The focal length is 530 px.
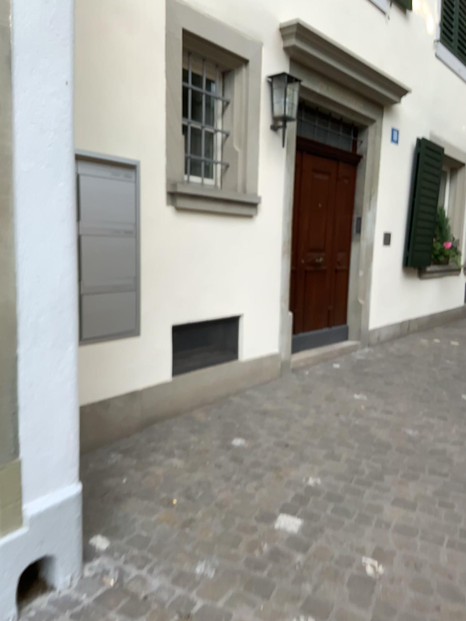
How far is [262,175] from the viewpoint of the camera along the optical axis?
407cm

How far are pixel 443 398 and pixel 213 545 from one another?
293 cm

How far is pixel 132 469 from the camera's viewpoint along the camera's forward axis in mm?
2784

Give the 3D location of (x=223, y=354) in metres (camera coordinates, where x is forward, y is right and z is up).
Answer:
(3.90, -0.07, -0.32)

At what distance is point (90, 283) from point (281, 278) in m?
1.92

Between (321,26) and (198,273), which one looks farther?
(321,26)

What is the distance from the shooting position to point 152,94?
305 centimetres

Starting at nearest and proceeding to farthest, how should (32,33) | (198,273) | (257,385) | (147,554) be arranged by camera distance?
(32,33), (147,554), (198,273), (257,385)

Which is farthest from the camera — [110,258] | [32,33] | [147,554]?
[110,258]

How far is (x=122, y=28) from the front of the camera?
112 inches

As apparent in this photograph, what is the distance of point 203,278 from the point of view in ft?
11.9

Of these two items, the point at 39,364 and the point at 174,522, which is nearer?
the point at 39,364

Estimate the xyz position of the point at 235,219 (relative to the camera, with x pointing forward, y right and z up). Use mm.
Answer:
(3817, 18, 662)

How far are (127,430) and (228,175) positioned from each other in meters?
1.93

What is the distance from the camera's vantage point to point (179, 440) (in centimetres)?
318

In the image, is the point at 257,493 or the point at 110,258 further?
the point at 110,258

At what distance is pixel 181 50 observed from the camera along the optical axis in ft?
11.0

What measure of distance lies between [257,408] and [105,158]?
2.04 meters

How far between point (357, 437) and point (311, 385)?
44.1 inches

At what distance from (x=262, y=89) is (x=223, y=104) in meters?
0.39

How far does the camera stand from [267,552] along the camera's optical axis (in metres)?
2.16

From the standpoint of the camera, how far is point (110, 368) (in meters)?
3.03

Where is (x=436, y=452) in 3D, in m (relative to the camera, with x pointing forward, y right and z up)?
(3.28, 1.26, -0.88)
